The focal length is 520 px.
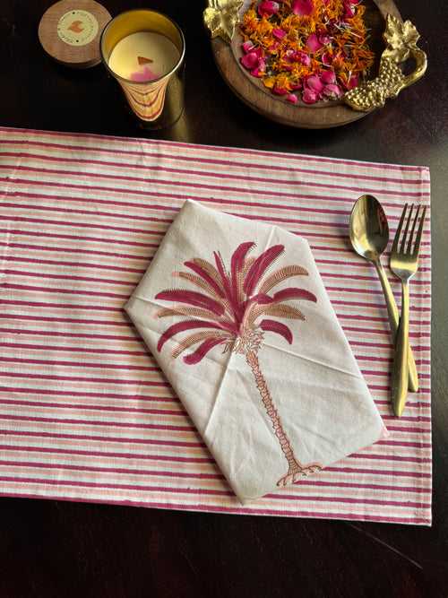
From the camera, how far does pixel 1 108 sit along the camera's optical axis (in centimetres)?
58

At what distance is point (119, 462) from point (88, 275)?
0.62 ft

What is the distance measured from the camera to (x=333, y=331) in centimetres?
51

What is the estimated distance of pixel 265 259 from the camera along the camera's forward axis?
530 mm

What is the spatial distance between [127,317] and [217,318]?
0.30 feet

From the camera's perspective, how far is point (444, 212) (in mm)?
588

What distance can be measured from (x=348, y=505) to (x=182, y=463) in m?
0.17

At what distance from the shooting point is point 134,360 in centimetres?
52

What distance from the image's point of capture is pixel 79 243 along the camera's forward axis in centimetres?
54

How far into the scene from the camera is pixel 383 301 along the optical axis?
0.55 m

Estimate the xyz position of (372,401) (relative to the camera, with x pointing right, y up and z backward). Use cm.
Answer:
(14, -10, -51)

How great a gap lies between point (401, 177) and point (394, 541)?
38cm

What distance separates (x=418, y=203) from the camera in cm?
58

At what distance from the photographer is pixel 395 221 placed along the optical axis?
22.4 inches

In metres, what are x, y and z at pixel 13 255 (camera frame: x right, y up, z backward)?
(-0.22, 0.04, -0.54)

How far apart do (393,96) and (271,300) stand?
266 mm

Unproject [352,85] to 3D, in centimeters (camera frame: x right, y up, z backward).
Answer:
(14, 23, -57)

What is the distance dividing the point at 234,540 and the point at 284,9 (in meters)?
0.57
